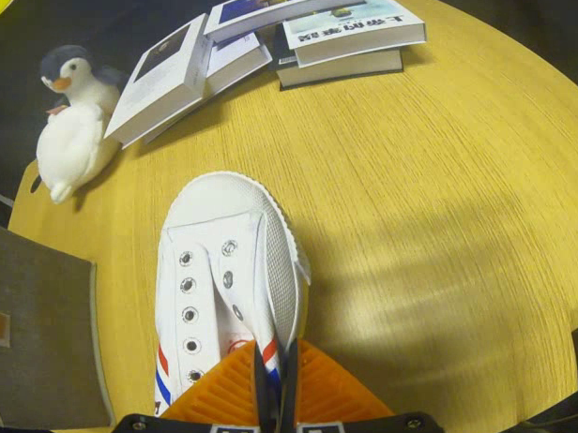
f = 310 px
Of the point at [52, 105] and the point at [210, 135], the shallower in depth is the point at [210, 135].
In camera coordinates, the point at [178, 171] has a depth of 38 centimetres.
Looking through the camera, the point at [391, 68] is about 33 centimetres away.
